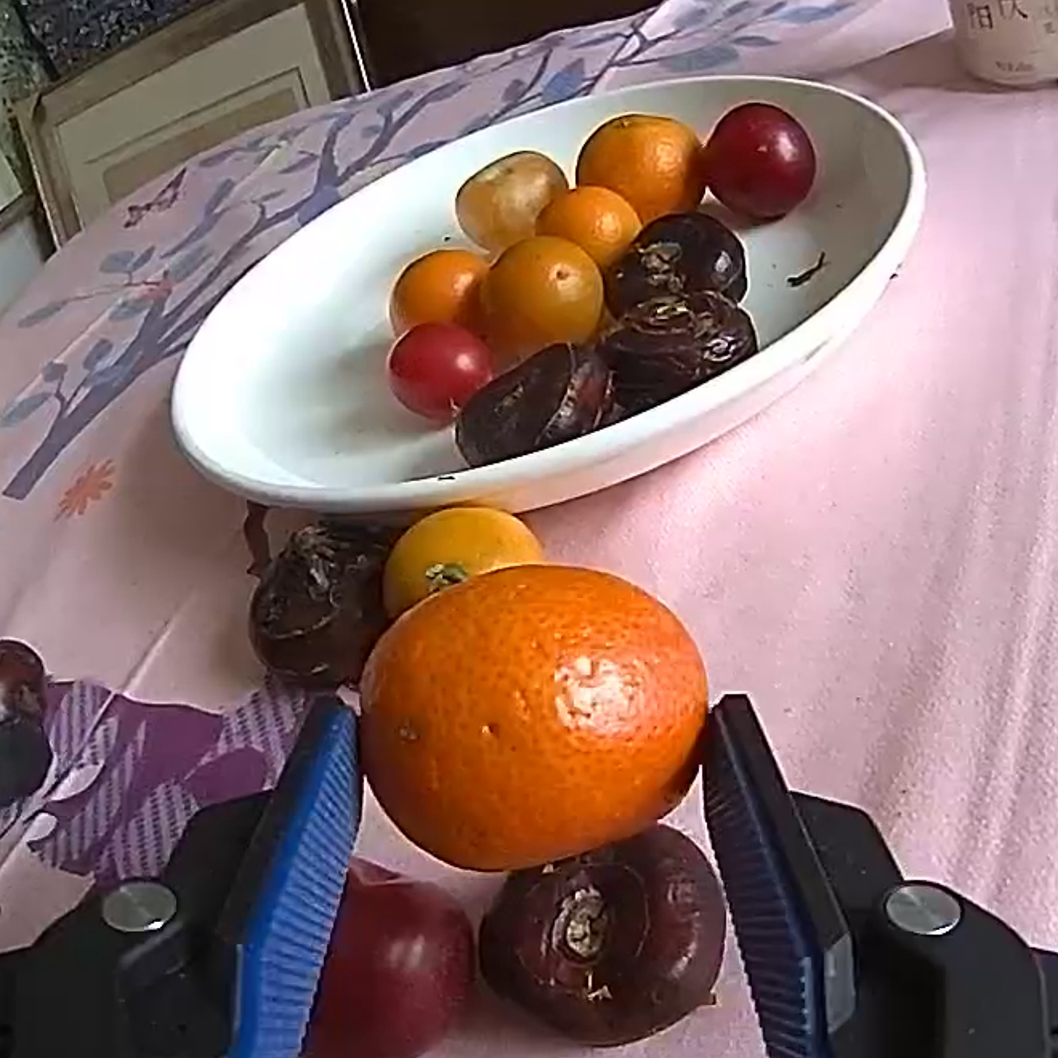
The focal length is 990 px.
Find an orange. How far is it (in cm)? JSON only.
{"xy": [533, 707], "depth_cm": 10.9}
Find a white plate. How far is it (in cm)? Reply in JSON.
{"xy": [284, 411], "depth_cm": 32.9}
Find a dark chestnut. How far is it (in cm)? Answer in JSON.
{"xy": [605, 946], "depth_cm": 14.5}
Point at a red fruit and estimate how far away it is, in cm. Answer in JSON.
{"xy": [755, 164], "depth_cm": 30.7}
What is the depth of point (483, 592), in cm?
12.0
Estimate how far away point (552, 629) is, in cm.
11.4
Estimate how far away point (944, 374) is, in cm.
24.3
